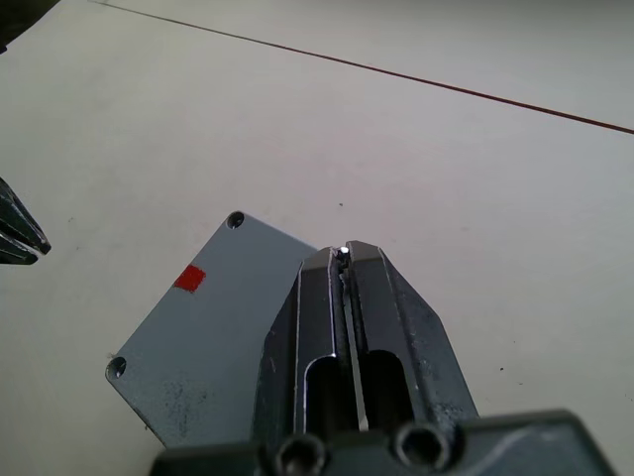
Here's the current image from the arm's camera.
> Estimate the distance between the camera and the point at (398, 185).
The camera is 0.203 m from the point at (398, 185).
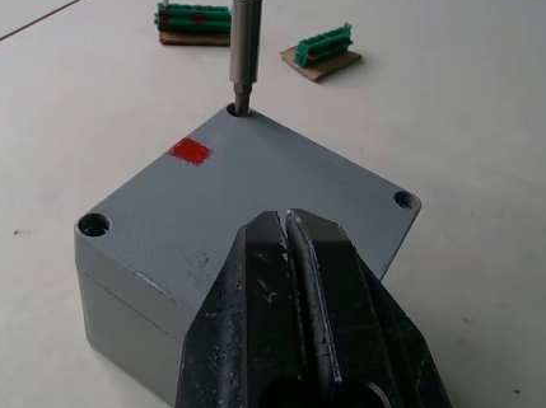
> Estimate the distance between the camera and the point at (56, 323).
The camera is 0.165 m from the point at (56, 323).
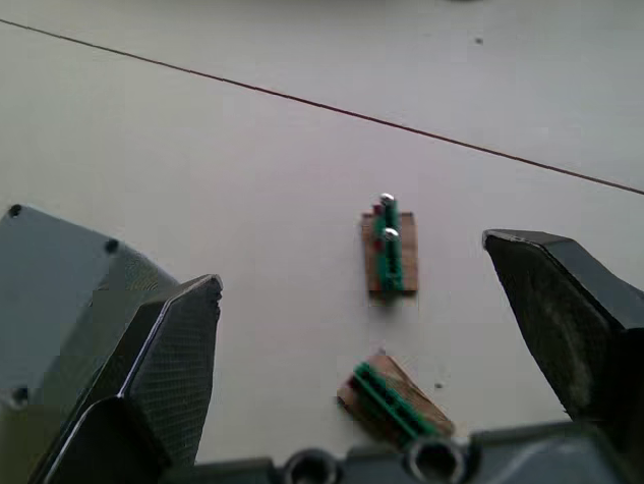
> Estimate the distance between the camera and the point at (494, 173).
The camera is 0.222 m from the point at (494, 173).
